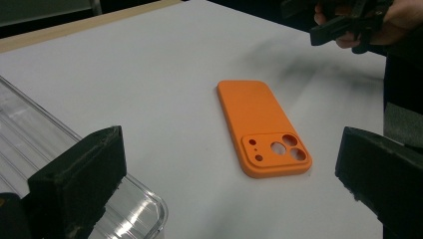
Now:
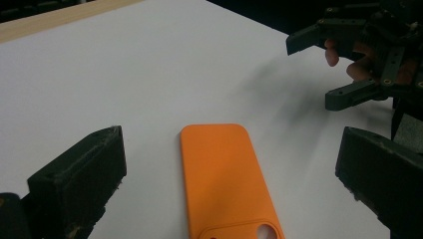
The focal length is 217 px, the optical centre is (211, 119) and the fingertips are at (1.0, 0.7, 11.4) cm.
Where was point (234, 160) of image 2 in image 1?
[260, 101]
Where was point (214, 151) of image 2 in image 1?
[245, 96]
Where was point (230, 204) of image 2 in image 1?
[260, 123]
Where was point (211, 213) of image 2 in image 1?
[248, 127]
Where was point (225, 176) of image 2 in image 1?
[255, 109]
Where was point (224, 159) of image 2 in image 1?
[253, 101]
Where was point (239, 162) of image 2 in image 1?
[264, 103]
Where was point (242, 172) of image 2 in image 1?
[267, 108]
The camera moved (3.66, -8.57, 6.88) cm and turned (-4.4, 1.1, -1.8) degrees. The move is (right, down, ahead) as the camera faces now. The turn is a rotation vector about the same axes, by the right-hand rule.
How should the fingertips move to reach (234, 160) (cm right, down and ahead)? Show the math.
Same point in image 1: (260, 101)
Lens distortion: small
With the camera's turn undone = (260, 101) rotated by (4.4, -1.1, 1.8) degrees = (257, 86)
Shift in y = 86 − 160 = -74 px
Pixels from centre = 86 − 119 = -33 px
Depth = (focal length × move down − pixels from centre × move ahead) / shift = (217 × (-8.57) − (-33) × 6.88) / (-74) = (-1859.69 − (-227.04)) / (-74) = -1632.65 / (-74) = 22.1 cm
Right of the camera = (x − centre x) × depth / focal length = (234 − 211) × 22.1 / 217 = 2.3 cm
Down from the camera = (y − centre y) × depth / focal length = (160 − 119) × 22.1 / 217 = 4.2 cm
From the fingertips = (right, down, depth) − fingertips = (2.3, 4.2, 22.1) − (1.0, 0.7, 11.4) = (1.3, 3.5, 10.7) cm
Between the fingers? no
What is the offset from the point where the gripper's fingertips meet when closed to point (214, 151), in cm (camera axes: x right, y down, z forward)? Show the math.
Same point in image 1: (245, 96)
Lens distortion: small
With the camera's turn undone = (245, 96) rotated by (4.4, -1.1, 1.8) degrees = (242, 80)
Shift in y = 80 − 151 = -71 px
Pixels from centre = 80 − 119 = -39 px
Depth = (focal length × move down − pixels from centre × move ahead) / shift = (217 × (-8.57) − (-39) × 6.88) / (-71) = (-1859.69 − (-268.32)) / (-71) = -1591.37 / (-71) = 22.4 cm
Right of the camera = (x − centre x) × depth / focal length = (214 − 211) × 22.4 / 217 = 0.3 cm
Down from the camera = (y − centre y) × depth / focal length = (151 − 119) × 22.4 / 217 = 3.3 cm
From the fingertips = (right, down, depth) − fingertips = (0.3, 3.3, 22.4) − (1.0, 0.7, 11.4) = (-0.7, 2.6, 11.0) cm
Between the fingers? no
